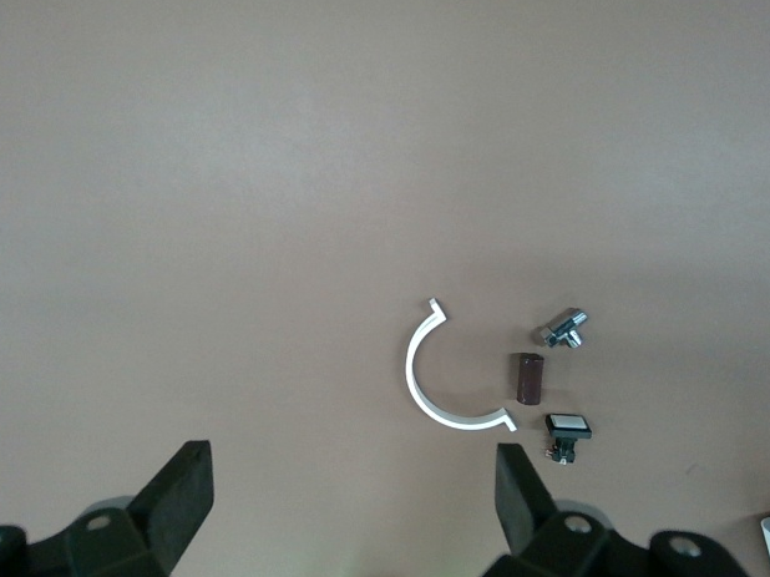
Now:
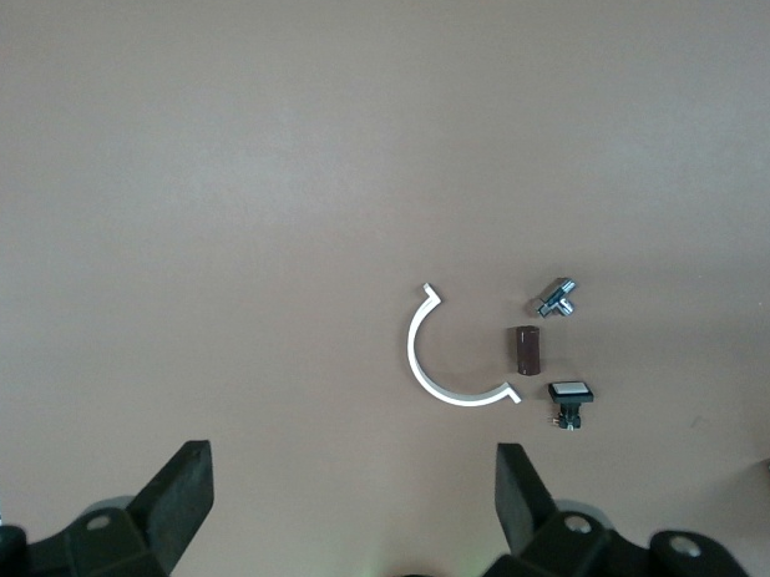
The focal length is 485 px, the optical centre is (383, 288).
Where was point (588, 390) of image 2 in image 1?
[586, 426]
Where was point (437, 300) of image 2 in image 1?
[443, 318]
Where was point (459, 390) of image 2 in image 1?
[453, 411]
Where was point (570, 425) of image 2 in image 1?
[563, 459]
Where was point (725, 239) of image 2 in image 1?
[747, 287]
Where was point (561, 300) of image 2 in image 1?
[570, 332]
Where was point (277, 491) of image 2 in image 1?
[255, 492]
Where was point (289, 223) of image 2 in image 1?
[296, 220]
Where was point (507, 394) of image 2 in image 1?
[503, 421]
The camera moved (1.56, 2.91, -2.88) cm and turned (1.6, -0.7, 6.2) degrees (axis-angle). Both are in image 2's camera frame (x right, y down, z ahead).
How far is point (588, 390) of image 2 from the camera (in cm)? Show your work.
Same point in image 1: (586, 426)
Lens distortion: small
With the camera's turn undone = (586, 426) rotated by (-1.6, 0.7, -6.2) degrees = (609, 418)
Disparity in y = 418 - 390 = 28 px
Pixels from centre = 418 - 288 = 130 px
Depth = (focal length × move down - pixels from centre × move ahead) / disparity = (485 × 2.91 - 130 × (-2.88)) / 28 = (1411.35 - (-374.4)) / 28 = 1785.75 / 28 = 63.8 cm
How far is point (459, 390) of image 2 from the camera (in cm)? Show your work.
Same point in image 1: (453, 411)
Lens distortion: small
With the camera's turn undone = (453, 411) rotated by (-1.6, 0.7, -6.2) degrees = (473, 417)
Disparity in y = 417 - 390 = 27 px
Pixels from centre = 417 - 288 = 129 px
Depth = (focal length × move down - pixels from centre × move ahead) / disparity = (485 × 2.91 - 129 × (-2.88)) / 27 = (1411.35 - (-371.52)) / 27 = 1782.87 / 27 = 66.0 cm
